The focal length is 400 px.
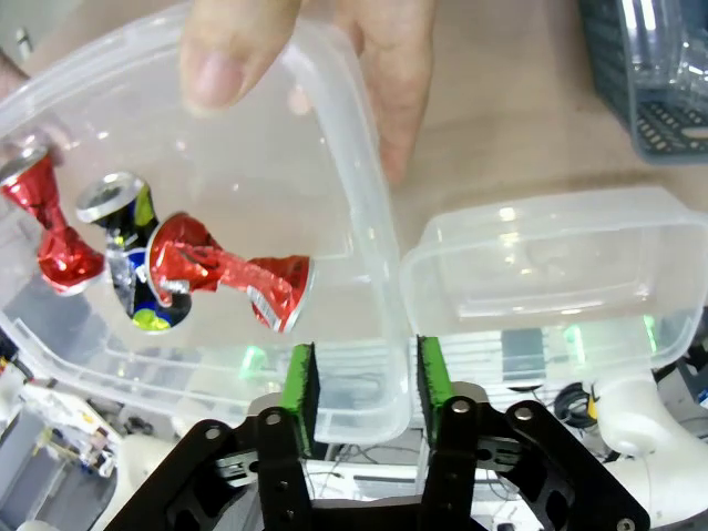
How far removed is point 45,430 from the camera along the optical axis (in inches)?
75.65

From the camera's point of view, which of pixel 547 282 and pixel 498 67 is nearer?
pixel 498 67

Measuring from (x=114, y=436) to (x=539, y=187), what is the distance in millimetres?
1888

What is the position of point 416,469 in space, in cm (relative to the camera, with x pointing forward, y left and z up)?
(93.9, -16.0, -52.2)

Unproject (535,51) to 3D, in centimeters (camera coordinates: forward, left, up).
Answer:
(31.1, -16.7, 19.8)

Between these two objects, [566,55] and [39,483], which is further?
[39,483]

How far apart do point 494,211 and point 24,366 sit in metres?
1.84

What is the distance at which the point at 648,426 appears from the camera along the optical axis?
42.3 centimetres

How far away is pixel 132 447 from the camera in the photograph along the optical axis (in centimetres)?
67.1

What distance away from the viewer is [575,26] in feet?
0.93

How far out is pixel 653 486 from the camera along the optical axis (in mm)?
355

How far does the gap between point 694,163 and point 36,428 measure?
10.121ft

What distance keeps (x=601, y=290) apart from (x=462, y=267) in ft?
0.62

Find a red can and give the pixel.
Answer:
(226,272)

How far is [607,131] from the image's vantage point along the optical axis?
33.5 centimetres

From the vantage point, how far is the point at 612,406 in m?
0.48

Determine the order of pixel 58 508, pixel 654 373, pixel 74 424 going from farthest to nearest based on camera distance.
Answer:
1. pixel 58 508
2. pixel 74 424
3. pixel 654 373

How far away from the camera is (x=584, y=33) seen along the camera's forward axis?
28.6 cm
